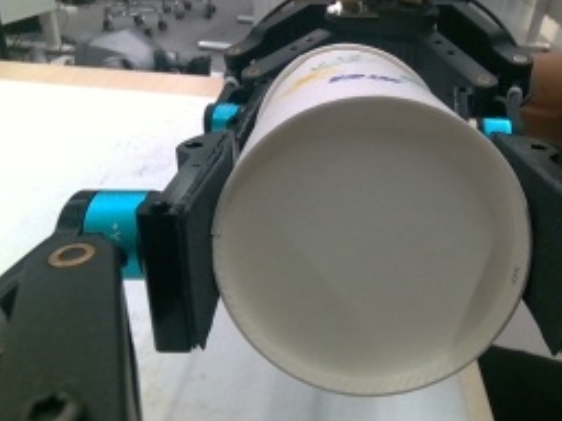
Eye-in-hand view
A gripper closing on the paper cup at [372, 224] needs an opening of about 5.3cm.
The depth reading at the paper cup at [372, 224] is 8.1cm.
